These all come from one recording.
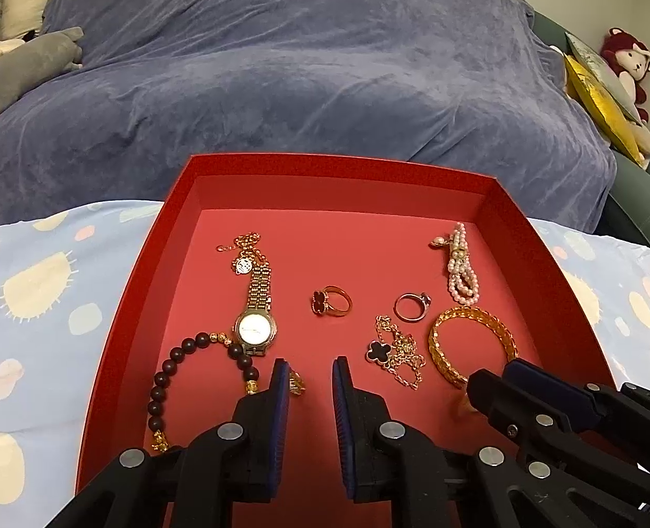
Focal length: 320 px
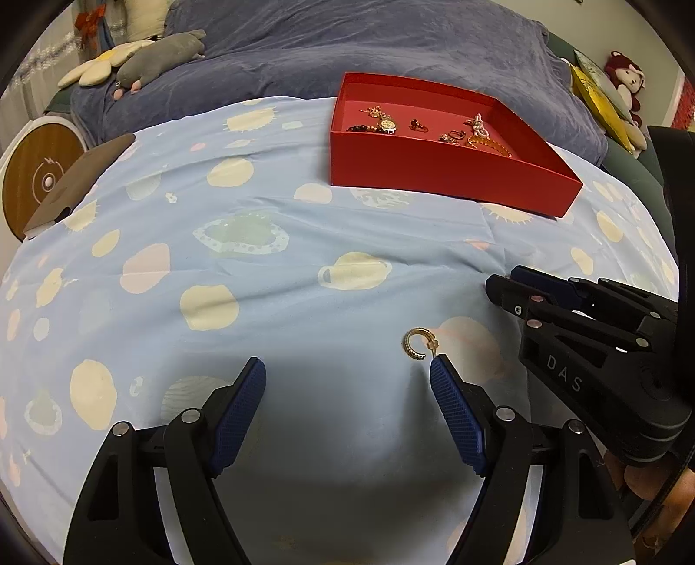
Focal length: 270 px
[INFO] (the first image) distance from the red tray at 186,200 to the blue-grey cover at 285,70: 53.2 cm
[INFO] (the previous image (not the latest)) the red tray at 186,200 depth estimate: 20.0 cm
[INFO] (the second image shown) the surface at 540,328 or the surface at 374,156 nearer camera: The surface at 540,328
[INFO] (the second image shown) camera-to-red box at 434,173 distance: 18.8 cm
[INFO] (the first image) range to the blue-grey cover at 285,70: 58.7 cm
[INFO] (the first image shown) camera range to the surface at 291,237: 22.6 cm
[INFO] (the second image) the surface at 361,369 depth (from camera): 12.9 cm
